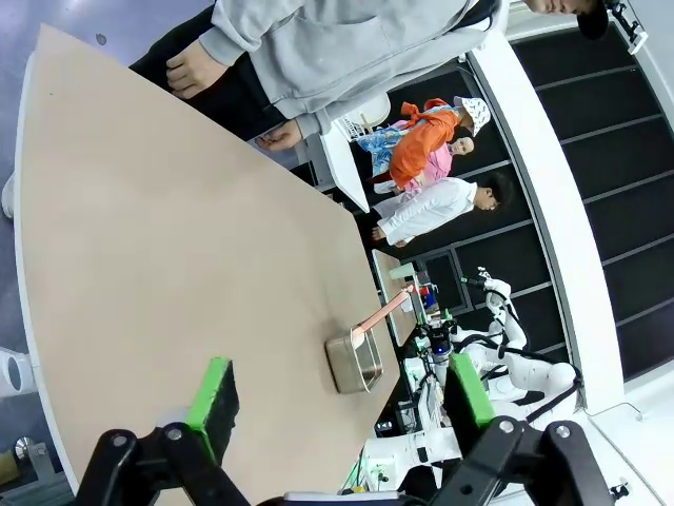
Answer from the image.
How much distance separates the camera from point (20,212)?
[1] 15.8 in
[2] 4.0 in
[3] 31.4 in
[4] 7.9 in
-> 4
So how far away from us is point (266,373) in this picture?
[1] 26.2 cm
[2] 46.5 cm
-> 2
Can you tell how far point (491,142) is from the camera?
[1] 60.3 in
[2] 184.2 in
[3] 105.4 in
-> 2
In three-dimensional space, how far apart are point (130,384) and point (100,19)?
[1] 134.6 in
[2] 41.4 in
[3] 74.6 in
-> 3
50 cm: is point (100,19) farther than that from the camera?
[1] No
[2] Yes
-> 2
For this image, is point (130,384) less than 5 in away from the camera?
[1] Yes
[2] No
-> 2
